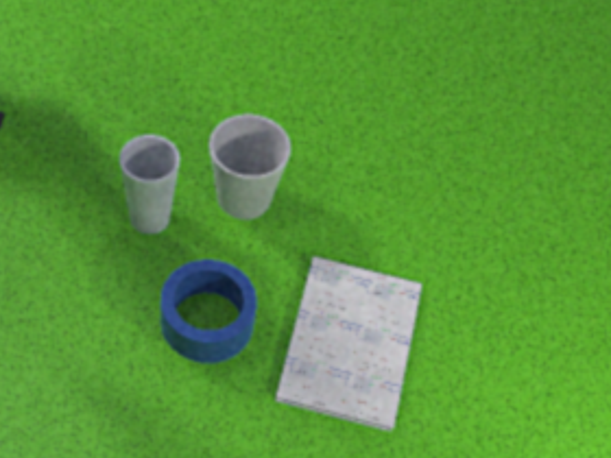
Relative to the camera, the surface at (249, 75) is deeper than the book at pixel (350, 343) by 22 cm.
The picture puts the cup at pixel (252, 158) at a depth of 132 cm.
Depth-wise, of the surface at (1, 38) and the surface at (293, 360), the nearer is the surface at (293, 360).
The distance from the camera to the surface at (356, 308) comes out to 125 cm.
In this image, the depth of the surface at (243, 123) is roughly 128 cm.
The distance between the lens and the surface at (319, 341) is 122 cm.
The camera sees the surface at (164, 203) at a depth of 124 cm.
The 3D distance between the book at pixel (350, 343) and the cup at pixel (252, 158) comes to 26 cm.
